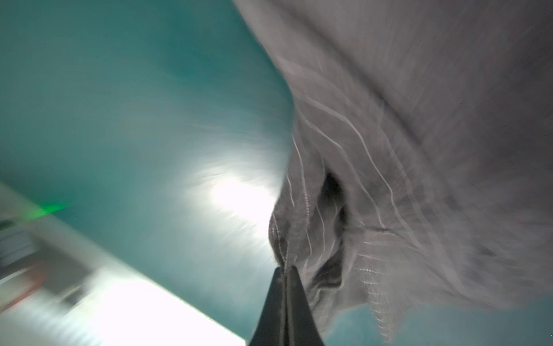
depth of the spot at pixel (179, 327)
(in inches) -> 10in
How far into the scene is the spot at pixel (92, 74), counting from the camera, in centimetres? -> 20cm
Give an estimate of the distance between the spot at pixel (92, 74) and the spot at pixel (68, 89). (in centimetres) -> 3cm
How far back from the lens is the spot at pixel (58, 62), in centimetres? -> 20cm
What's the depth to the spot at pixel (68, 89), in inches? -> 8in
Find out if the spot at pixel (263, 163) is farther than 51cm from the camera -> no
